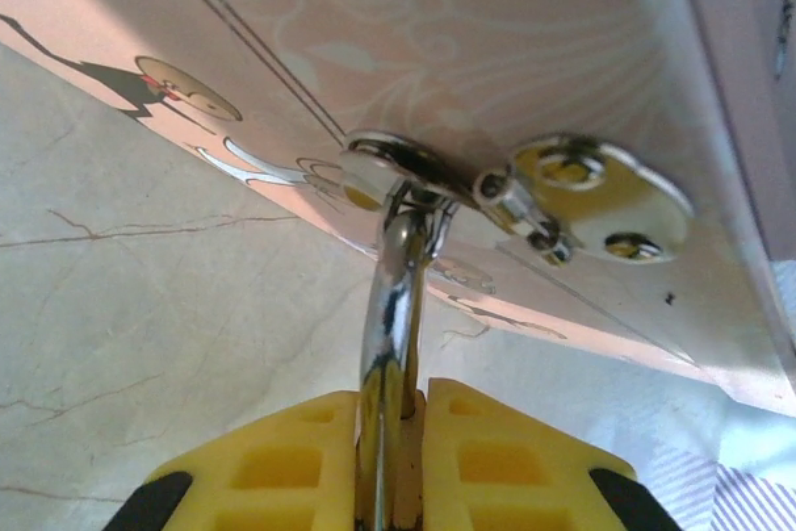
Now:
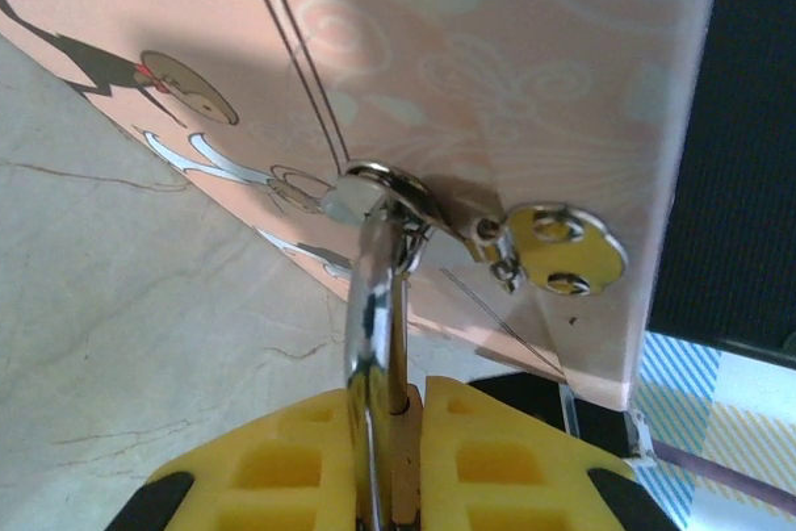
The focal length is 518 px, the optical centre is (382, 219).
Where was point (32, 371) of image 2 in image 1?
[279, 367]
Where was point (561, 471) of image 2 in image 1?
on the gripper
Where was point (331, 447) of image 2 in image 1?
on the gripper
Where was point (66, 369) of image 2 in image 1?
[300, 364]
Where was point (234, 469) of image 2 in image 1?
on the gripper
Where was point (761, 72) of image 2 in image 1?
out of view
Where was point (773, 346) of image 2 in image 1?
out of view
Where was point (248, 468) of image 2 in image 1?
on the gripper
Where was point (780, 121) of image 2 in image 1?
out of view
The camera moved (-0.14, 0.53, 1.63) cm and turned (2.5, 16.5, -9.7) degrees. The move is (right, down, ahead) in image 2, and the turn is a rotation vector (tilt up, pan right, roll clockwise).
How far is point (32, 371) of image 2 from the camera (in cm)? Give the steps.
In image 1: (279, 367)
Lens distortion: small
Corrected for the turn = (279, 367) rotated by (-2.5, -16.5, 9.7) degrees = (77, 375)
Disparity in x = 77 - 32 = 45 px
Pixels from centre = 77 - 382 = -305 px
Depth = (focal length × move right - pixels from centre × move ahead) / disparity = (518 × (-0.14) - (-305) × 1.63) / 45 = (-72.52 - (-497.15)) / 45 = 424.63 / 45 = 9.4 cm
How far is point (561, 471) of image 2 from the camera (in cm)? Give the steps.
In image 1: it moves with the camera, so can't triangulate
Estimated depth ≈ 6.3 cm
